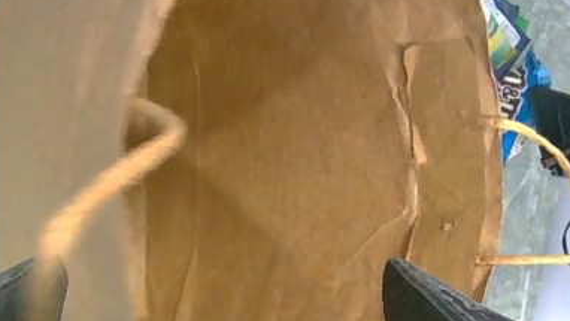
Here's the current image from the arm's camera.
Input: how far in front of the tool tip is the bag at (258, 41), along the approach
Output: Approx. 247 millimeters.
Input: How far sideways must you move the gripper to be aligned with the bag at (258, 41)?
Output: Right 4 millimeters.
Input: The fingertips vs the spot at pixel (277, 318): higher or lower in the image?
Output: Higher.
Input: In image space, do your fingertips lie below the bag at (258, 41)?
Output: Yes.
